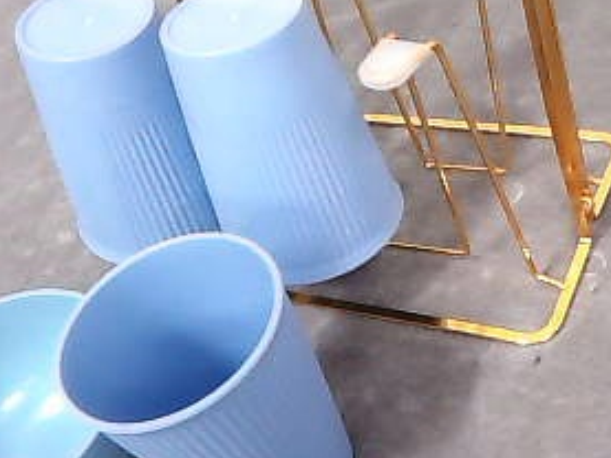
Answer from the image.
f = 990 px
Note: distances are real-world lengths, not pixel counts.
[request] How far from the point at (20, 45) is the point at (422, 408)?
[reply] 21.9 cm
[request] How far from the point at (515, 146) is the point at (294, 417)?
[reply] 21.5 cm
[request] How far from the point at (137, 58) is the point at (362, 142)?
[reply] 9.3 cm
